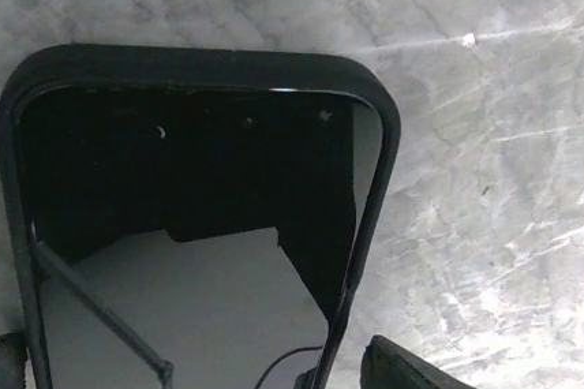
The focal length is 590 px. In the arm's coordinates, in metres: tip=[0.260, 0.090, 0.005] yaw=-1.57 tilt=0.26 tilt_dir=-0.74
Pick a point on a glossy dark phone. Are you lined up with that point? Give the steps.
Glossy dark phone: at (195, 161)
Going straight down, the gripper lands at: (188, 343)
Error right in the image ≈ 0.002 m
Error up in the image ≈ 0.052 m
Image right, in the arm's axes = (cos(yaw), sin(yaw)) = (cos(-1.57), sin(-1.57)) = (0.001, -1.000)
Image up, in the arm's axes = (-sin(yaw), cos(yaw)) = (1.000, 0.001)
Move = error right · image right + error up · image up = 0.002 · (0.001, -1.000) + 0.052 · (1.000, 0.001) = (0.052, -0.002) m
Goal = tip + move = (0.260, 0.090) + (0.052, -0.002) = (0.312, 0.088) m
Distance to move = √(0.052² + (-0.002)²) = 0.052 m
Lined up (within 0.02 m)? 0.052 ≥ 0.02, so no
